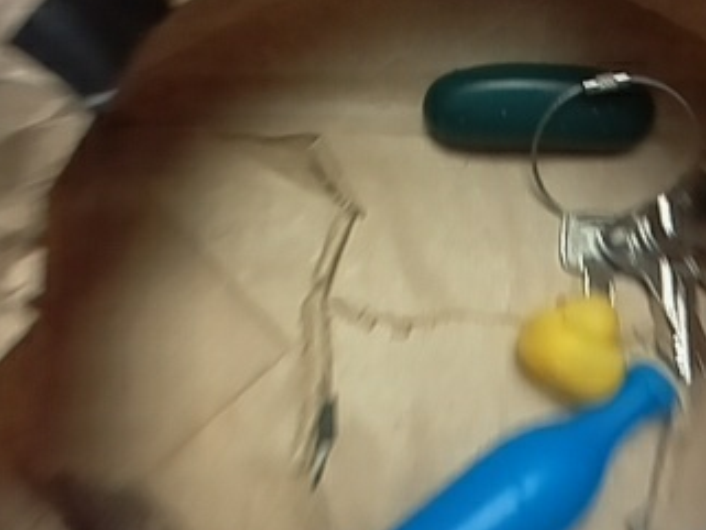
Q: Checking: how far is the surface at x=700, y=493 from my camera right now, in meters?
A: It's 0.206 m away.
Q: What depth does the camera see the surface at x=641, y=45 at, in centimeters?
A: 24.3 cm.
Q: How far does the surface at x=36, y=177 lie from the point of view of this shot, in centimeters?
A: I'd estimate 16.8 cm.
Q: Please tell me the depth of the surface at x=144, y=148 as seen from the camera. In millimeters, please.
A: I'd estimate 257 mm.
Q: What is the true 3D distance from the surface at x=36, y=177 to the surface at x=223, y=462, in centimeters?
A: That's roughly 10.4 cm.
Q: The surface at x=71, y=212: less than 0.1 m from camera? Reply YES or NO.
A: NO
